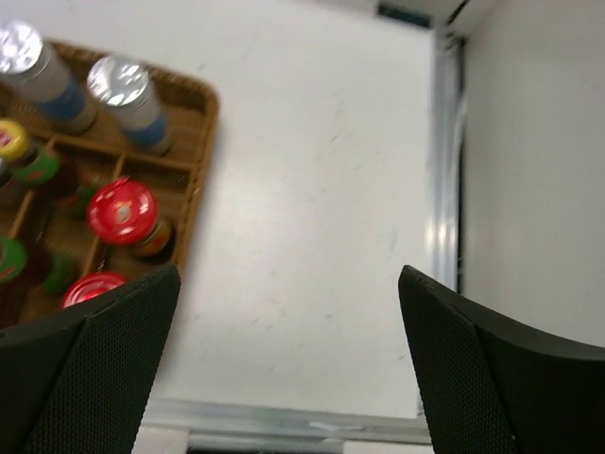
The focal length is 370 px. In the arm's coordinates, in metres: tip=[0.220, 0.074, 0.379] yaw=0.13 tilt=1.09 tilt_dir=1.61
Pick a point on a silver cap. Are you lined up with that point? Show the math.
Silver cap: pixel (118, 81)
Going straight down, the gripper lands at: (254, 295)
Error right in the picture ≈ -0.150 m
Error up in the picture ≈ 0.208 m
Picture right, in the arm's axes = (cos(yaw), sin(yaw)) = (cos(0.13), sin(0.13)) = (0.992, 0.130)
Picture up, in the arm's axes = (-sin(yaw), cos(yaw)) = (-0.130, 0.992)
Move = error right * picture right + error up * picture up = -0.150 * (0.992, 0.130) + 0.208 * (-0.130, 0.992) = (-0.176, 0.187) m
Target = tip + move = (0.220, 0.074) + (-0.176, 0.187) = (0.044, 0.261) m
Length of the move = sqrt((-0.176)^2 + 0.187^2) = 0.257 m
Lined up (within 0.02 m)? 0.257 >= 0.02, so no
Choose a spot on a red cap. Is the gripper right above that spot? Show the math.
Red cap: pixel (121, 210)
Going straight down, the gripper lands at: (254, 295)
Error right in the picture ≈ -0.136 m
Error up in the picture ≈ 0.076 m
Picture right, in the arm's axes = (cos(yaw), sin(yaw)) = (cos(0.13), sin(0.13)) = (0.992, 0.130)
Picture up, in the arm's axes = (-sin(yaw), cos(yaw)) = (-0.130, 0.992)
Move = error right * picture right + error up * picture up = -0.136 * (0.992, 0.130) + 0.076 * (-0.130, 0.992) = (-0.145, 0.058) m
Target = tip + move = (0.220, 0.074) + (-0.145, 0.058) = (0.075, 0.132) m
Length of the move = sqrt((-0.145)^2 + 0.058^2) = 0.156 m
Lined up (within 0.02 m)? 0.156 >= 0.02, so no
